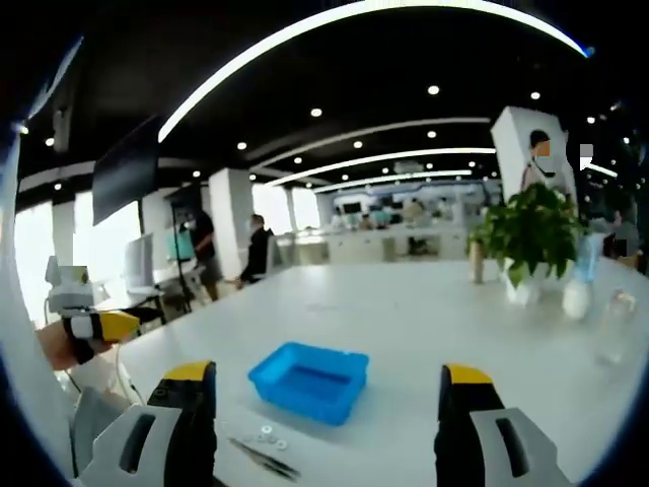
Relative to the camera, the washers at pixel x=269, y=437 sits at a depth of 20.0cm.
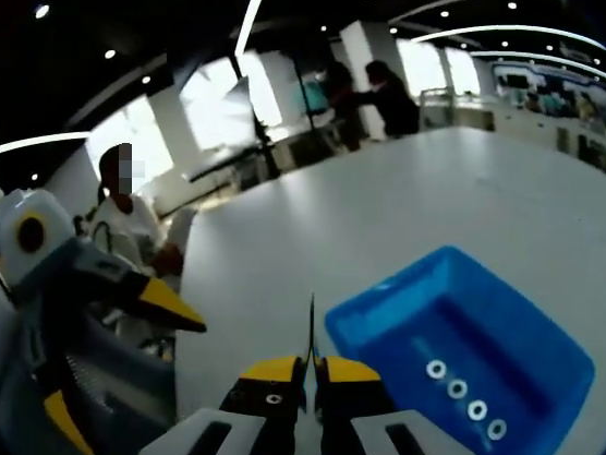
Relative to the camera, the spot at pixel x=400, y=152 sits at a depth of 63.0cm.
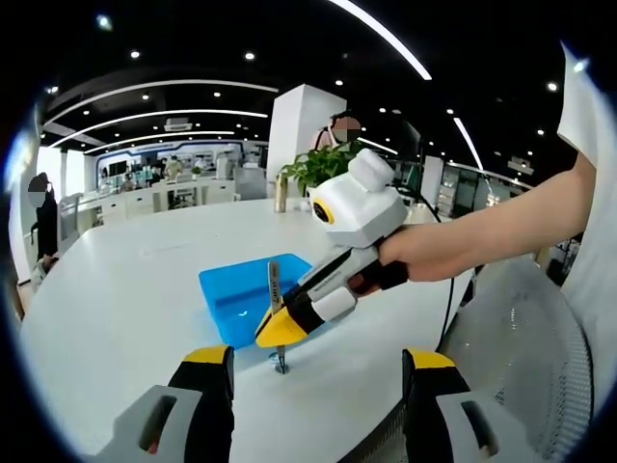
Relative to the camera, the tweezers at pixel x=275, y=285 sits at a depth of 17.2cm.
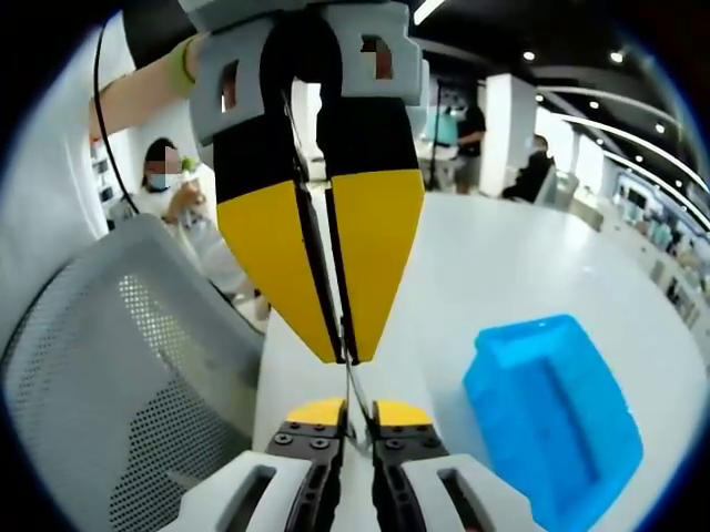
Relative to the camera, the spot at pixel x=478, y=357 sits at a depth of 14.9cm.
